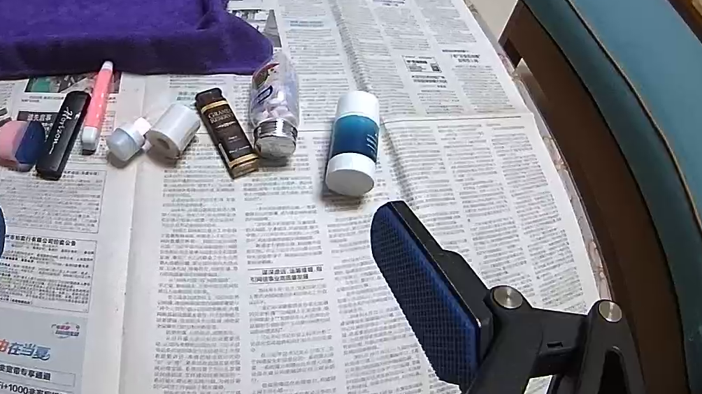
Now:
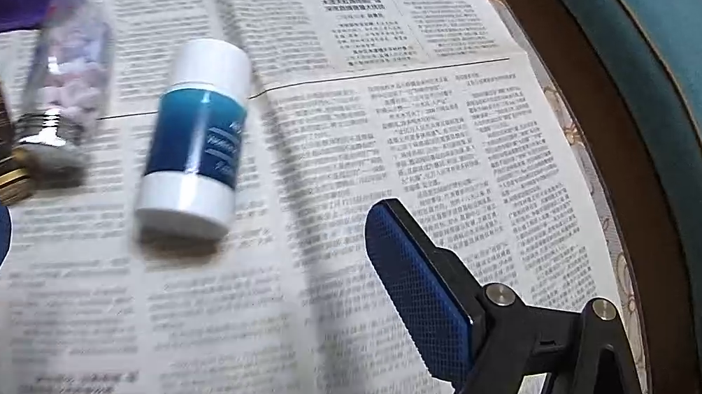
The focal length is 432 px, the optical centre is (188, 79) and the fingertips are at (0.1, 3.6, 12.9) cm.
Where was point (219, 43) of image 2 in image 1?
[363, 93]
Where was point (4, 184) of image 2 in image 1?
[241, 162]
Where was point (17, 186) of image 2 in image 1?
[249, 164]
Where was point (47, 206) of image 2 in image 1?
[267, 176]
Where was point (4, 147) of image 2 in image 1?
[240, 142]
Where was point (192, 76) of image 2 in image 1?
[354, 109]
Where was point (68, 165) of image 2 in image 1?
[284, 154]
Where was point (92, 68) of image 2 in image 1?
[289, 102]
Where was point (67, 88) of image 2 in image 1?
[277, 112]
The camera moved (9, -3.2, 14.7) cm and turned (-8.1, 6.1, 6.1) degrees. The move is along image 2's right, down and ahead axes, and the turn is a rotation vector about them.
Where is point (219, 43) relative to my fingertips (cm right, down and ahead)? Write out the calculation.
In image 1: (363, 93)
Lens distortion: too large to triangulate
Estimated depth ≈ 18.0 cm
Right of the camera = (x − centre x) × depth ÷ focal length = (219 − 188) × 18.0 ÷ 432 = 1.3 cm
Down from the camera = (y − centre y) × depth ÷ focal length = (43 − 79) × 18.0 ÷ 432 = -1.5 cm
Offset = (right, down, depth) − fingertips = (1.3, -1.5, 18.0) − (0.1, 3.6, 12.9) = (1.2, -5.1, 5.1) cm
If I closed now, would that point be between the fingertips? no
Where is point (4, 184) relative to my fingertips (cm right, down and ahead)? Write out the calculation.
In image 1: (241, 162)
Lens distortion: too large to triangulate
Estimated depth ≈ 16.7 cm
Right of the camera ≈ -7.8 cm
Down from the camera ≈ 4.4 cm
Offset = (right, down, depth) − fingertips = (-7.8, 4.4, 16.7) − (0.1, 3.6, 12.9) = (-7.9, 0.8, 3.8) cm
If I closed now, would that point be between the fingertips? no
